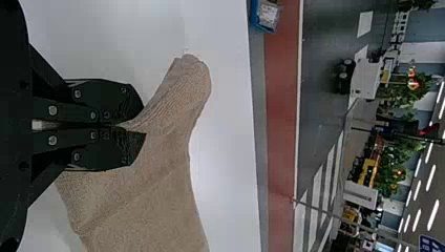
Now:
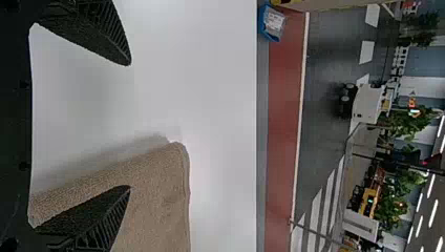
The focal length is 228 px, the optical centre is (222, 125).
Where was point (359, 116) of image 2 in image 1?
[357, 92]
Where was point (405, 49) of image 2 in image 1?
[405, 14]
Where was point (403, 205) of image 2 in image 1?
[402, 172]
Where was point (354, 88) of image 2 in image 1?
[352, 64]
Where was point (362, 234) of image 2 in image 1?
[362, 203]
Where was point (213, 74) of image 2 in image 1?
[216, 136]
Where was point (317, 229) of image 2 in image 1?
[319, 205]
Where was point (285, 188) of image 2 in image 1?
[287, 170]
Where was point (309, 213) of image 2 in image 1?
[310, 190]
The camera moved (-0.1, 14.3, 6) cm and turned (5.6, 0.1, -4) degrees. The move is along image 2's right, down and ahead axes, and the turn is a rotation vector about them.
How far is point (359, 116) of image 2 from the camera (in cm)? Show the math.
Same point in image 1: (357, 92)
Lens distortion: small
With the camera's turn undone = (357, 92) rotated by (-5.6, -0.1, 4) degrees = (357, 124)
Parallax in y = 124 - 116 = 8 px, too small to triangulate
Depth ≈ 423.8 cm
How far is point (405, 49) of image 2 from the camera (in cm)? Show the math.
Same point in image 1: (405, 14)
Lens distortion: small
With the camera's turn undone = (405, 14) rotated by (-5.6, -0.1, 4) degrees = (404, 53)
Parallax in y = 53 - 49 = 4 px, too small to triangulate
Depth ≈ 1101.0 cm
